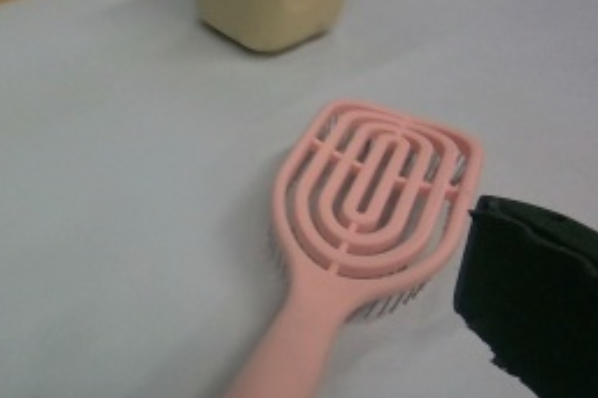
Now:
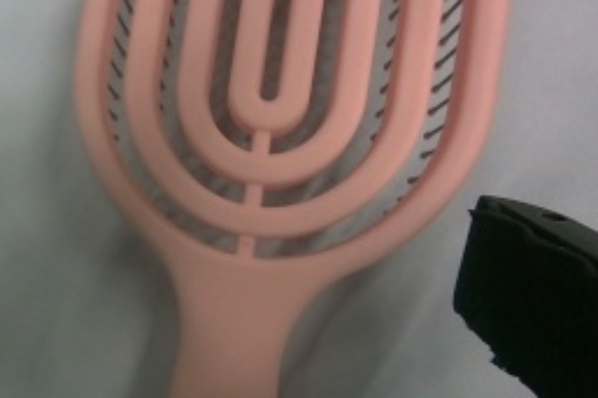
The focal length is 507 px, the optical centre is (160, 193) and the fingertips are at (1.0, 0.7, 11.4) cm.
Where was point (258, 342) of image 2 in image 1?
[329, 311]
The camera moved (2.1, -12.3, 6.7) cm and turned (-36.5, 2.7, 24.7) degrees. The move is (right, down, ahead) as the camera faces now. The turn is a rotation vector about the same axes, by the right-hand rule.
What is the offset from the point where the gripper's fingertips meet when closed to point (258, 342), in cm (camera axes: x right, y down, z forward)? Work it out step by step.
In image 1: (329, 311)
Lens distortion: small
Without the rotation = (329, 311) rotated by (36.5, -2.7, -24.7) degrees = (281, -103)
Parallax in y = -103 − 342 = -445 px
Pixels from centre = -103 − 193 = -296 px
Depth = (focal length × move down − pixels from centre × move ahead) / parallax = (507 × (-12.3) − (-296) × 6.7) / (-445) = (-6236.1 − (-1983.2)) / (-445) = -4252.9 / (-445) = 9.6 cm
Right of the camera = (x − centre x) × depth / focal length = (258 − 160) × 9.6 / 507 = 1.9 cm
Down from the camera = (y − centre y) × depth / focal length = (342 − 193) × 9.6 / 507 = 2.8 cm
From the fingertips = (right, down, depth) − fingertips = (1.9, 2.8, 9.6) − (1.0, 0.7, 11.4) = (0.9, 2.1, -1.8) cm
Would closing now pinch that exact spot? maybe
